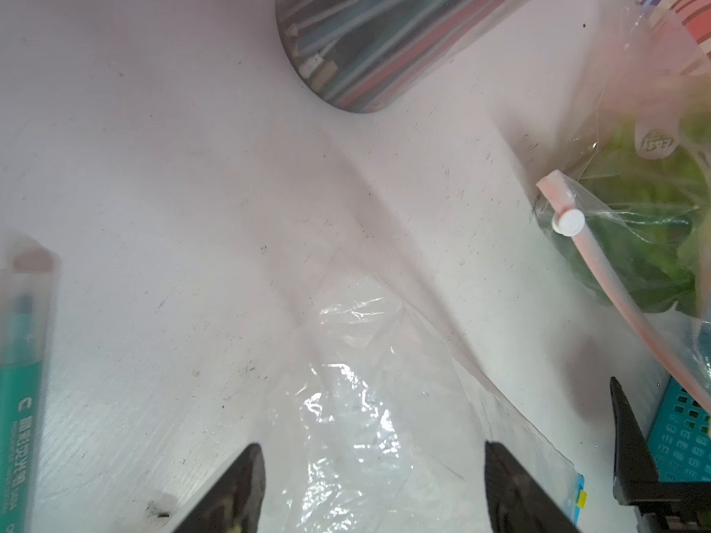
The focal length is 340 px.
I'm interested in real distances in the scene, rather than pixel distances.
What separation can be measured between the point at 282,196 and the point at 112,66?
0.088m

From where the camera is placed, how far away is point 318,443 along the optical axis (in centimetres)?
20.6

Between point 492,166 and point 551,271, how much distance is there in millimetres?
100

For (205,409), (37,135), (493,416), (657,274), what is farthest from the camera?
(493,416)

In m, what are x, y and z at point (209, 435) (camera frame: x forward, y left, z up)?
(0.182, 0.076, -0.083)

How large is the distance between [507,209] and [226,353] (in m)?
0.212

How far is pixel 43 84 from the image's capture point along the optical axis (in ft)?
0.487

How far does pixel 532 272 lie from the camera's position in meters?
0.266

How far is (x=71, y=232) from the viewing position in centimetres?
15.5

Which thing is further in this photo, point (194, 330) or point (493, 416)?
point (493, 416)

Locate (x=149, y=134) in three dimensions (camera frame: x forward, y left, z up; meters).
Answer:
(0.163, 0.094, 0.057)

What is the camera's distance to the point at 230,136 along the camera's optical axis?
0.176 m

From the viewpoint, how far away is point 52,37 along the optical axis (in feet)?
0.487

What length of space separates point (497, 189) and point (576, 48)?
138 millimetres

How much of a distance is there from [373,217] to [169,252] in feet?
0.363

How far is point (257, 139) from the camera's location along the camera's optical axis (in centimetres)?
18.1

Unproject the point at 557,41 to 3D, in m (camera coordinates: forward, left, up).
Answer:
(0.260, -0.159, 0.164)

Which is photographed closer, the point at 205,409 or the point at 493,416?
the point at 205,409

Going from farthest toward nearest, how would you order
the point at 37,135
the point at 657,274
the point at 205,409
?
the point at 657,274 → the point at 205,409 → the point at 37,135

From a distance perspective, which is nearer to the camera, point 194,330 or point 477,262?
point 194,330

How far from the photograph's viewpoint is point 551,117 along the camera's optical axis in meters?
0.263

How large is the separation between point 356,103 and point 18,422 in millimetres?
204

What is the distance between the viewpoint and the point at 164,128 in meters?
0.165
